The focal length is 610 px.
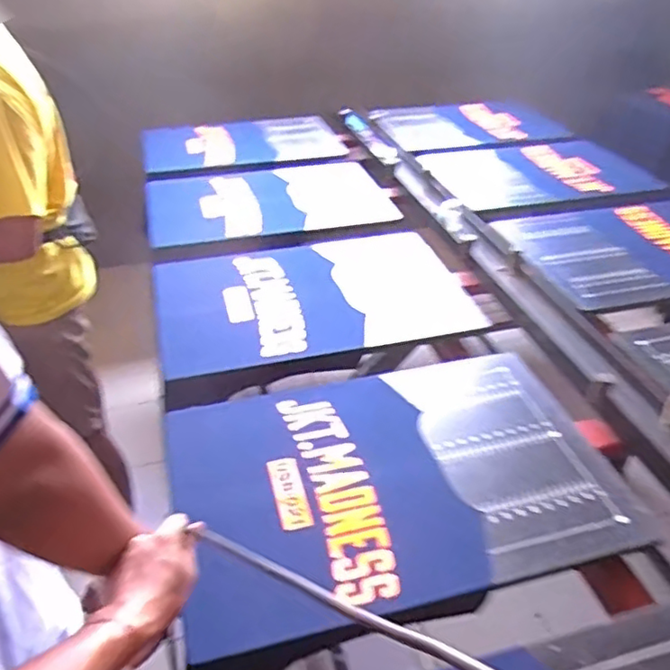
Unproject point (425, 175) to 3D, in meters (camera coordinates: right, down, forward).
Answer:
(0.258, -0.456, 1.751)

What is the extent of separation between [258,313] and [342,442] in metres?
0.381

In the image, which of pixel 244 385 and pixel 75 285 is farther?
pixel 75 285

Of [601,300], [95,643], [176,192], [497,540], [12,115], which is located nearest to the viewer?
[95,643]

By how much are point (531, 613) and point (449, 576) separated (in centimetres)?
10.1

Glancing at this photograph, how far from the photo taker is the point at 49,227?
4.080 ft

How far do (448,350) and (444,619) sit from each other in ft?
1.754

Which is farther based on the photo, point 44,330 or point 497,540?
point 44,330

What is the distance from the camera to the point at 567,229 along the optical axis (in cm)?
156.5

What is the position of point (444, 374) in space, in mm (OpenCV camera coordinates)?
(191, 68, 1070)

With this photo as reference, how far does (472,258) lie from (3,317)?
3.327ft

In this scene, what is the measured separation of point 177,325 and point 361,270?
41.5 cm

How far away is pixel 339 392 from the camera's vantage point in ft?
3.360

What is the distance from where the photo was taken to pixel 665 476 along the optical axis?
0.863 metres

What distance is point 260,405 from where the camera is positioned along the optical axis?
100.5 cm

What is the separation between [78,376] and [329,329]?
25.87 inches

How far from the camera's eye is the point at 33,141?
3.666 feet

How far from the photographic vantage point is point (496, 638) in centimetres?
70.8

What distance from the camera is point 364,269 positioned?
1.347 metres

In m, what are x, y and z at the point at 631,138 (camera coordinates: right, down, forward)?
(1.155, -0.766, 2.388)

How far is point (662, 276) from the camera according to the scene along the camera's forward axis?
138.3cm

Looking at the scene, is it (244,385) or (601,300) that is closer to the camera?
(244,385)

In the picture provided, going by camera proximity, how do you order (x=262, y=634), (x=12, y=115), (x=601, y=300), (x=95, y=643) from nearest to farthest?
(x=95, y=643)
(x=262, y=634)
(x=12, y=115)
(x=601, y=300)
